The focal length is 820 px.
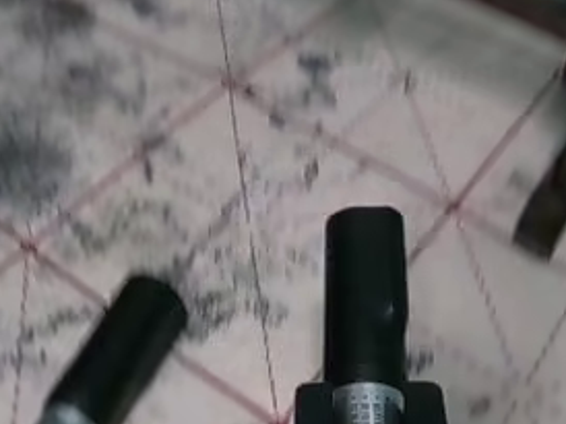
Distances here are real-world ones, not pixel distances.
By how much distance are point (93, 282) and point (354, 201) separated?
0.296 feet

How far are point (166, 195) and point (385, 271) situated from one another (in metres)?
0.127

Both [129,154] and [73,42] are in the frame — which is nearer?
[129,154]

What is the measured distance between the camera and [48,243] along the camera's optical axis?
0.266m

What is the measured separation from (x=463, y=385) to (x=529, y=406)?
19 mm

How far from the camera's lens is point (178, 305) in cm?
24.1

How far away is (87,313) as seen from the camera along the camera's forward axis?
0.820 feet

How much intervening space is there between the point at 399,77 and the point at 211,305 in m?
0.131

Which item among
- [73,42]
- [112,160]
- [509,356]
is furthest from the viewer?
[73,42]

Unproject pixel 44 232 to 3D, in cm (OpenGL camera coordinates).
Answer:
(-7.7, -0.6, -26.9)

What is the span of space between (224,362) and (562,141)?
157 millimetres

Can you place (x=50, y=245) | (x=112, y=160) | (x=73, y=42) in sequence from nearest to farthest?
1. (x=50, y=245)
2. (x=112, y=160)
3. (x=73, y=42)

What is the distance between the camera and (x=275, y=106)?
1.027 ft

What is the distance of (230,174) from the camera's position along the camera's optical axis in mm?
289

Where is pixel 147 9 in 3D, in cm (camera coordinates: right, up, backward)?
(-5.9, 8.9, -35.3)

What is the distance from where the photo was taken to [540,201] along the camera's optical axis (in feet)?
0.853

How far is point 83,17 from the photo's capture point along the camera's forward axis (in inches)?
13.70

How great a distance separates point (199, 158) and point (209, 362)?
8.3 centimetres

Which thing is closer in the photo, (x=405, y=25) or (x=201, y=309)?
(x=201, y=309)

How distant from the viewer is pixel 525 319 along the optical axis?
0.823 ft

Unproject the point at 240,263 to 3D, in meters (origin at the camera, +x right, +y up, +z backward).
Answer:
(-0.013, -0.016, -0.263)

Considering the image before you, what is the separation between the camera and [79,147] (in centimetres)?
29.5

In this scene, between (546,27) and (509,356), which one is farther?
(546,27)
